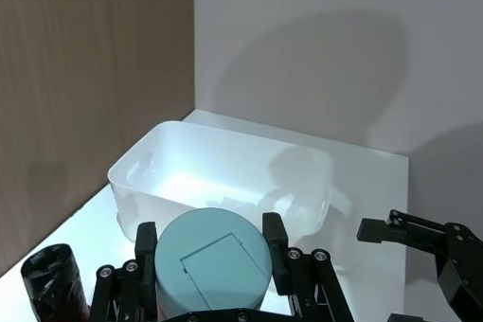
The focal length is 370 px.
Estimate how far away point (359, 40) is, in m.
0.72
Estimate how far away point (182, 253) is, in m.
0.17
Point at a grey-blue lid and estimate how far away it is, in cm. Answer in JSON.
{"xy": [213, 258], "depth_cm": 16.5}
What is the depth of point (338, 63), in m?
0.76
